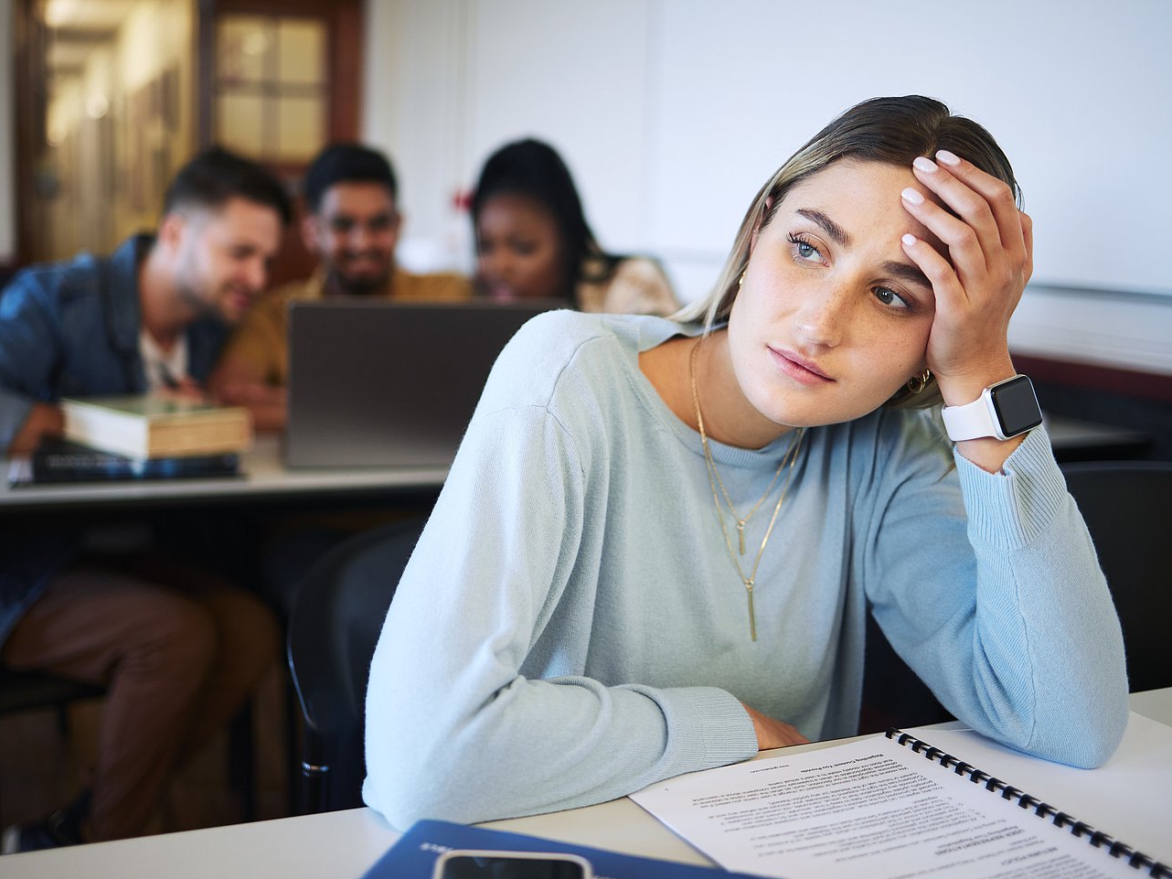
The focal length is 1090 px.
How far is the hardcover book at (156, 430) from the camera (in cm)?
187.5
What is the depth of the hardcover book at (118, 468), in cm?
178.8
